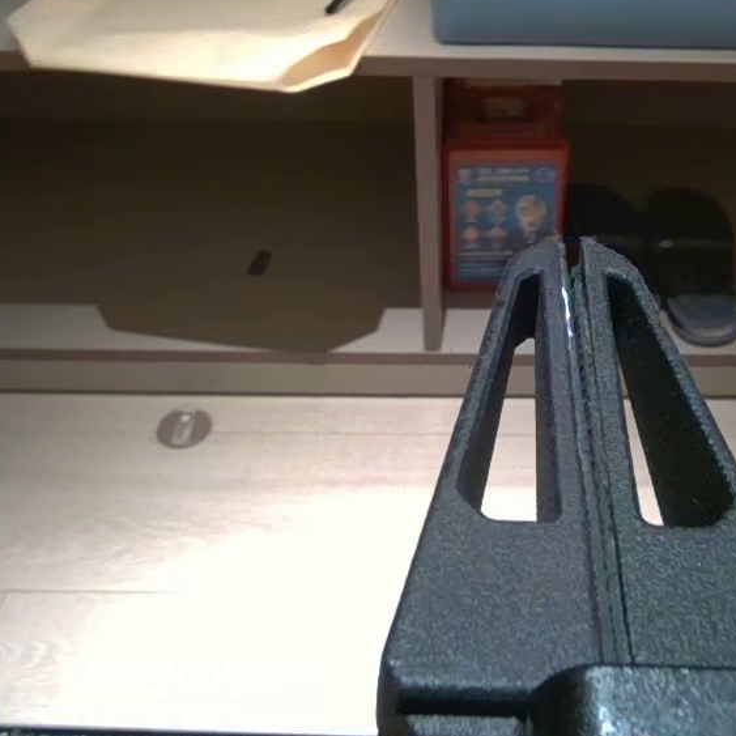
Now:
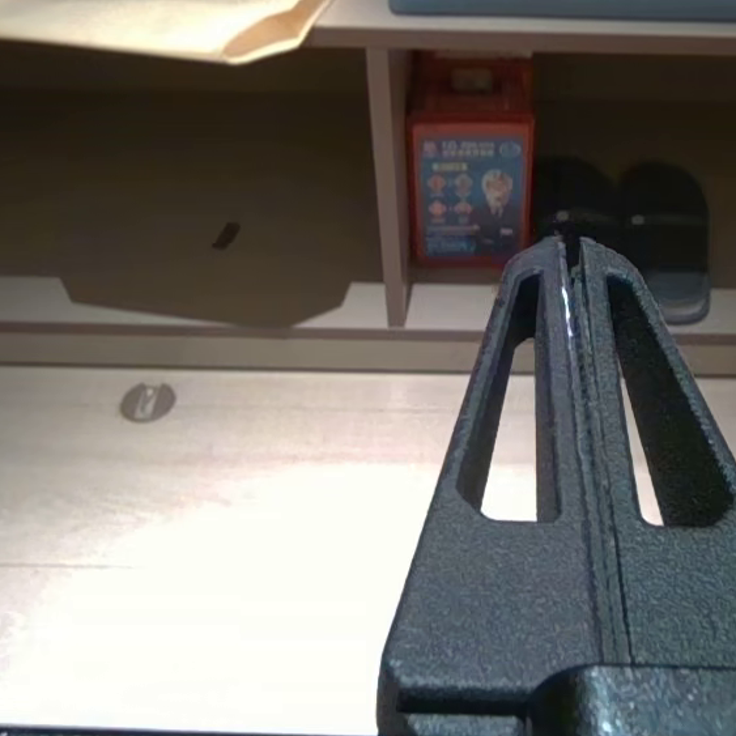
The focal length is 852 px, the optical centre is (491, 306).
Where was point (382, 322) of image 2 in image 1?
[418, 346]
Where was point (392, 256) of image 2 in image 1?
[431, 281]
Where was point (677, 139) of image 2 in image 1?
[699, 164]
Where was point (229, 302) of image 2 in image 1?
[265, 328]
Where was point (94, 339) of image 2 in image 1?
[132, 365]
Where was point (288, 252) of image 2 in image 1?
[321, 279]
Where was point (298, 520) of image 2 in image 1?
[340, 544]
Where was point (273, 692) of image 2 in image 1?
[324, 716]
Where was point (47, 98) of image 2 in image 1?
[76, 129]
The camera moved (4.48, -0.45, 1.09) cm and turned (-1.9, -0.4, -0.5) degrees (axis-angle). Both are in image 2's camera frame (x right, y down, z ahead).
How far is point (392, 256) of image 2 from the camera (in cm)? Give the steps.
Match in image 1: (431, 281)
Lens distortion: small
Without the rotation = (431, 281) rotated by (1.9, 0.4, 0.5) degrees = (437, 252)
Shift in x = 437 - 392 = 45 px
Pixels from centre = 437 - 491 = -54 px
Depth = (focal length × move right - pixels from centre × move ahead) / shift = (852 × 4.48 - (-54) × 1.09) / 45 = (3816.96 - (-58.86)) / 45 = 3875.82 / 45 = 86.1 cm
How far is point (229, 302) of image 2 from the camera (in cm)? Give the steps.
Match in image 1: (265, 328)
Lens distortion: small
Without the rotation = (265, 328) rotated by (1.9, 0.4, 0.5) degrees = (271, 298)
Shift in x = 271 - 229 = 42 px
Pixels from centre = 271 - 491 = -220 px
Depth = (focal length × move right - pixels from centre × move ahead) / shift = (852 × 4.48 - (-220) × 1.09) / 42 = (3816.96 - (-239.8)) / 42 = 4056.76 / 42 = 96.6 cm
